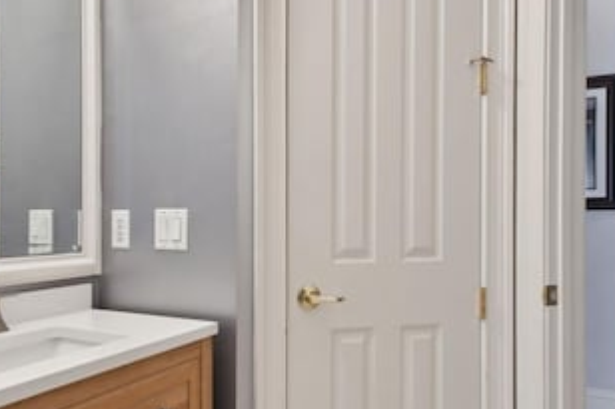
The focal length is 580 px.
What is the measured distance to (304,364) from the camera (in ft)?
5.18

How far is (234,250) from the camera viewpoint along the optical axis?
59.9 inches

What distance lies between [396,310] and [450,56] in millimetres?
742

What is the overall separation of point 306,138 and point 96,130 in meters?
0.64

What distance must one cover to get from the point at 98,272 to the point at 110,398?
0.64 meters

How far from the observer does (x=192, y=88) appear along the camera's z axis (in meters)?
1.57

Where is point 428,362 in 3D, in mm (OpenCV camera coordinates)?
(336, 448, 1676)

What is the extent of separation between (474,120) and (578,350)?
0.71m

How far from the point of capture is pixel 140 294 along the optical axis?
1.67m

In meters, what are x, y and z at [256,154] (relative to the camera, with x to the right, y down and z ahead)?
(-0.14, -0.13, 1.51)

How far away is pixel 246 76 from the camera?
1.52 meters

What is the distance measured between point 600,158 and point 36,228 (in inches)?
115

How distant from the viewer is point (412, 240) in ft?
5.46

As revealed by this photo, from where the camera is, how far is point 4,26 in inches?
59.1

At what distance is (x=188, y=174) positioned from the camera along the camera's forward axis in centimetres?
158

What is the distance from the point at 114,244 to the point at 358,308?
2.45 ft

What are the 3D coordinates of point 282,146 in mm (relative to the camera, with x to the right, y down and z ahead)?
(-73, -157, 1559)

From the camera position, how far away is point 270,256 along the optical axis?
5.08 ft
